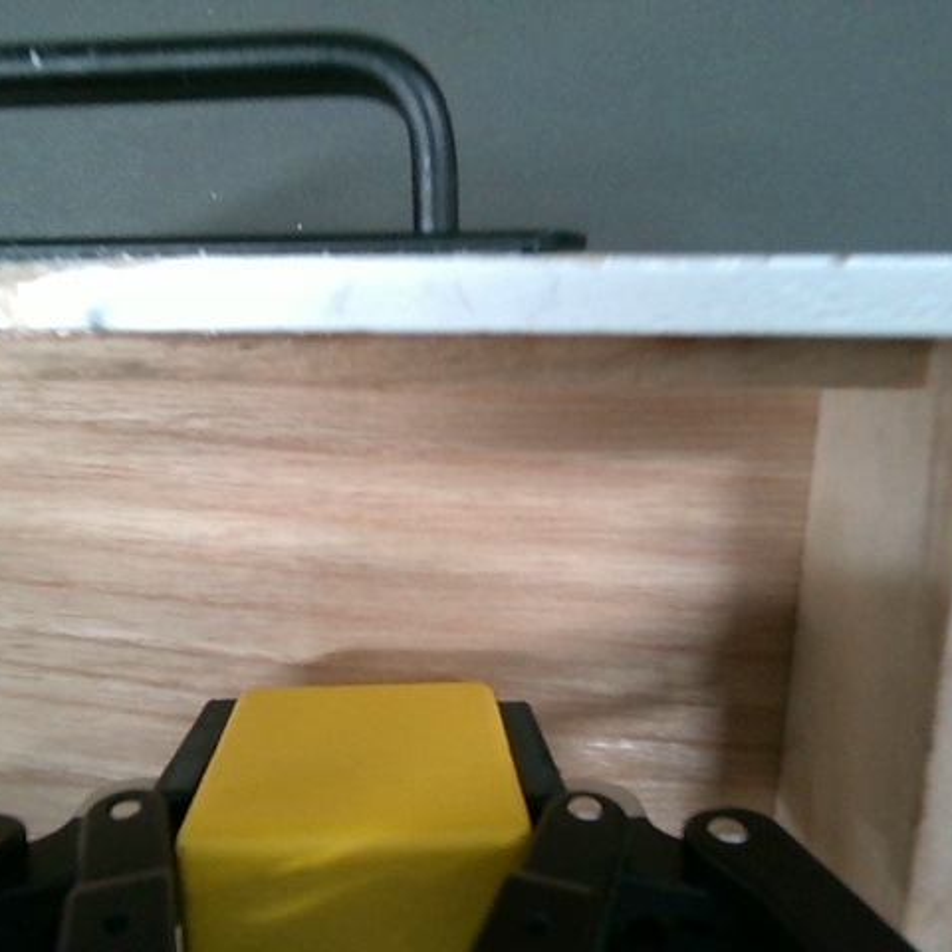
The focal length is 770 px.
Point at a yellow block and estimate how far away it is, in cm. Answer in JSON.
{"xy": [356, 818], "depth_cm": 10.8}
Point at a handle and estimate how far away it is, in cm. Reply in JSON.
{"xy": [316, 64], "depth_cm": 11.6}
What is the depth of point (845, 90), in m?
0.237
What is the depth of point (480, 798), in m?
0.112
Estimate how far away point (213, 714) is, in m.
0.149
